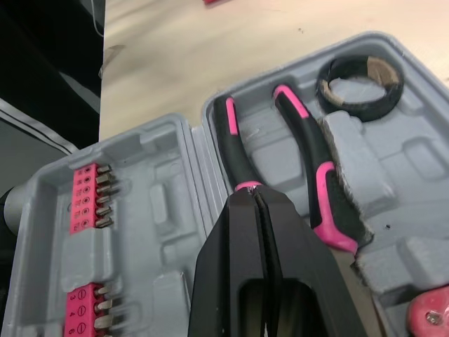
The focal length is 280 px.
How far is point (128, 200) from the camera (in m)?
0.173
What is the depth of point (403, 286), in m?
0.109
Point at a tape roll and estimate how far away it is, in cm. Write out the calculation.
Pixel: (346, 67)
Edges: (318, 76), (399, 96)
Size in pixels = √((399 − 318)² + (96 − 76)²) = 83 px
Physical size ≈ 4.6 cm
Distance from the camera = focal length × physical size / size in pixels = 280 × 4.6 / 83 = 15.5 cm
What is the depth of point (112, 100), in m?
0.245
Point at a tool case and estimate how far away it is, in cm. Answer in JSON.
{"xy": [173, 187], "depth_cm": 16.7}
